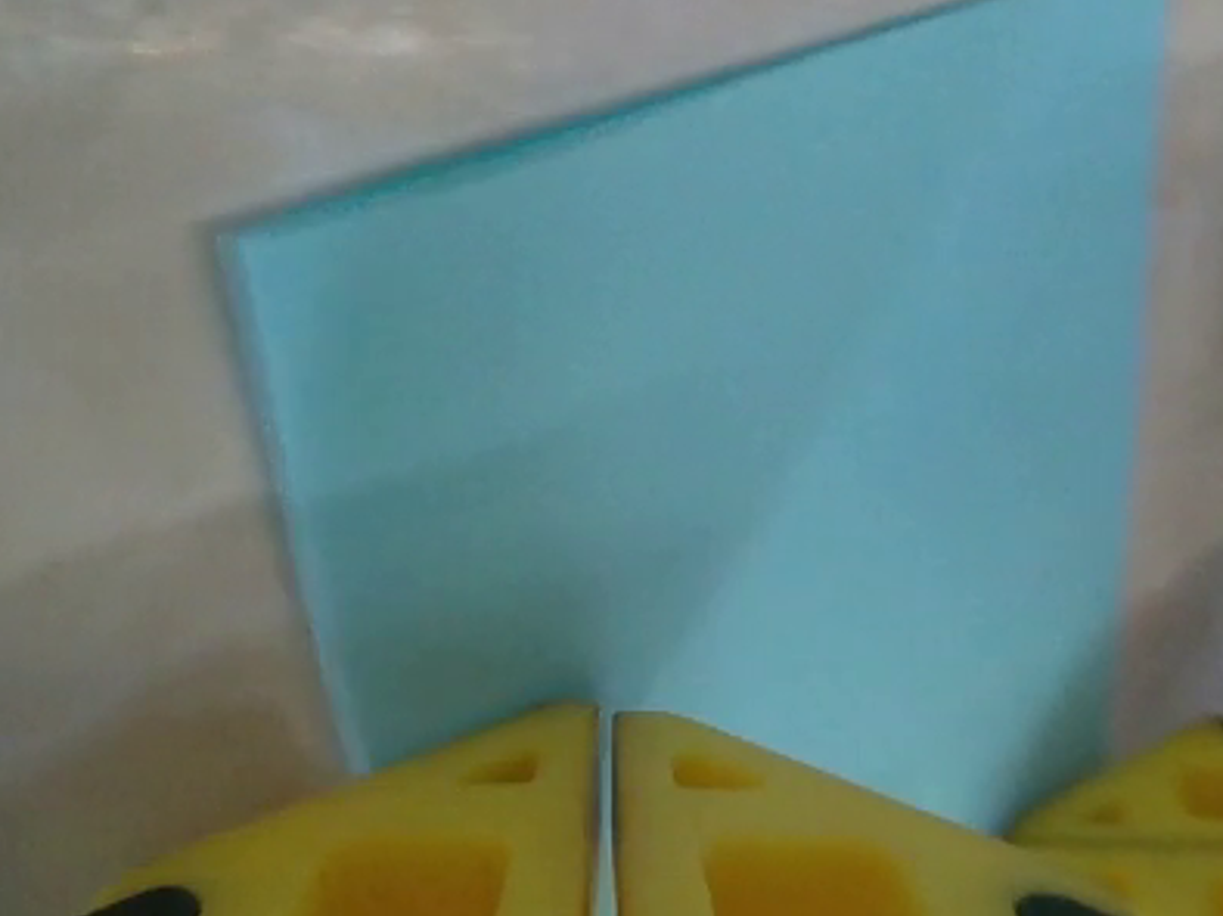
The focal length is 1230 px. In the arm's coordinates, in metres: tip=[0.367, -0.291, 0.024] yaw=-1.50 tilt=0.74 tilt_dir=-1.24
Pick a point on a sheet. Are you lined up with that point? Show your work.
Sheet: pixel (743, 377)
Going straight down, the gripper lands at: (587, 755)
Gap right in the image ≈ 0.014 m
Gap up in the image ≈ 0.028 m
Image right, in the arm's axes = (cos(yaw), sin(yaw)) = (cos(-1.50), sin(-1.50)) = (0.071, -0.997)
Image up, in the arm's axes = (-sin(yaw), cos(yaw)) = (0.997, 0.071)
Move = gap right × image right + gap up × image up = 0.014 × (0.071, -0.997) + 0.028 × (0.997, 0.071) = (0.029, -0.012) m
Target = tip + move = (0.367, -0.291) + (0.029, -0.012) = (0.396, -0.303) m
Distance to move = √(0.029² + (-0.012)²) = 0.031 m
Lined up (within 0.02 m)? 0.031 ≥ 0.02, so no
